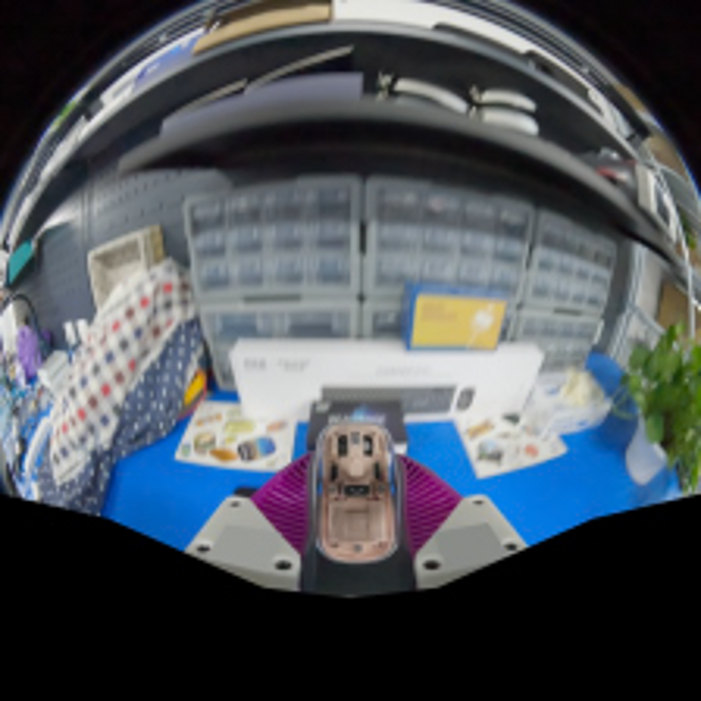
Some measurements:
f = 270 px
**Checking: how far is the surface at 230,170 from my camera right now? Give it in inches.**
About 17.5 inches.

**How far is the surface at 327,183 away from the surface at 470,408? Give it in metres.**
The distance is about 0.440 metres.

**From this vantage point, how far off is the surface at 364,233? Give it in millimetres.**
Roughly 380 millimetres from the viewpoint.

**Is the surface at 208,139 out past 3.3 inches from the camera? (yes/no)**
Yes.

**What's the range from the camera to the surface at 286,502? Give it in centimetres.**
Looks like 9.8 centimetres.

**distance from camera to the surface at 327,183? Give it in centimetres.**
Somewhere near 33.1 centimetres.

